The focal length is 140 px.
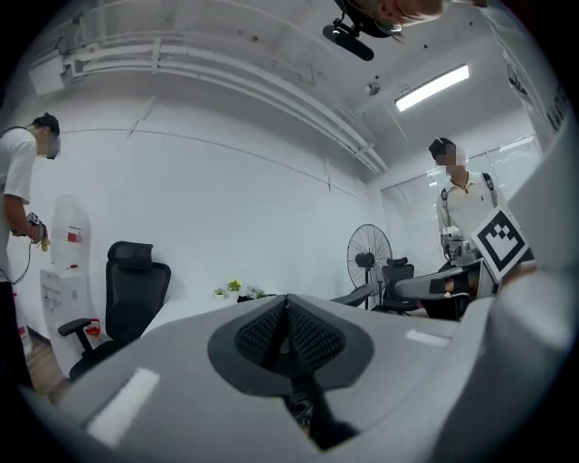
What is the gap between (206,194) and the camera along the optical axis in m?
1.00

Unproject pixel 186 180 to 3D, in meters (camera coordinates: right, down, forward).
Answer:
(-0.820, -0.388, 0.917)

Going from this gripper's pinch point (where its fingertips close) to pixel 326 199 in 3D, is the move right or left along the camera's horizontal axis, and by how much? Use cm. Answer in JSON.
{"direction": "right", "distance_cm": 49.7}

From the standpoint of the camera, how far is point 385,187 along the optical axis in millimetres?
2325

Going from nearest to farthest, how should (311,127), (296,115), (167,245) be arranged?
(167,245), (296,115), (311,127)

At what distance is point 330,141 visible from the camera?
222.9 centimetres

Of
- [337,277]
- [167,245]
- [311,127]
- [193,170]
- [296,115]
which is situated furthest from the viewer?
[311,127]

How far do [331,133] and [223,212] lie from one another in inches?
64.37

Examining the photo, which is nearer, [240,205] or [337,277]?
[240,205]

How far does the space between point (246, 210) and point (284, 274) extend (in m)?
0.70

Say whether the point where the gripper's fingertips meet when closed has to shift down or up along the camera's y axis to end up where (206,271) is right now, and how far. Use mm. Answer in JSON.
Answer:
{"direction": "down", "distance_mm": 274}

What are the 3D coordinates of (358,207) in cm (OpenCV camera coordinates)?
(124.0, -37.2, 224.9)

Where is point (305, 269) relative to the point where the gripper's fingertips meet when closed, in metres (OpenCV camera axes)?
(0.169, 0.389, 1.299)

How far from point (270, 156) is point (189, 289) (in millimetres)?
1468

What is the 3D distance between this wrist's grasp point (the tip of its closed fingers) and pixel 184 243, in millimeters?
1078

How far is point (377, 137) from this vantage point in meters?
2.43

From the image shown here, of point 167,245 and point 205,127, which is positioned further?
point 205,127

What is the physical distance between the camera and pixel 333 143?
2270 mm

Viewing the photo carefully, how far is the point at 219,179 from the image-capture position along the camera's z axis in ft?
3.51

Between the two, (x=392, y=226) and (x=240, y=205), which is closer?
(x=240, y=205)

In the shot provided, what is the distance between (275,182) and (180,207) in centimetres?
91.2

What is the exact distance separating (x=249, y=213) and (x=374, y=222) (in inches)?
95.69

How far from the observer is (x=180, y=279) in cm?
79.9

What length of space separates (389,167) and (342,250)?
81.51 inches

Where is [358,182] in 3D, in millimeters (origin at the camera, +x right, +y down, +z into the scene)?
(1386, -918, 2456)

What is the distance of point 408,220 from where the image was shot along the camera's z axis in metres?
1.99

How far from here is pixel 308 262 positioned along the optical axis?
1.45 m
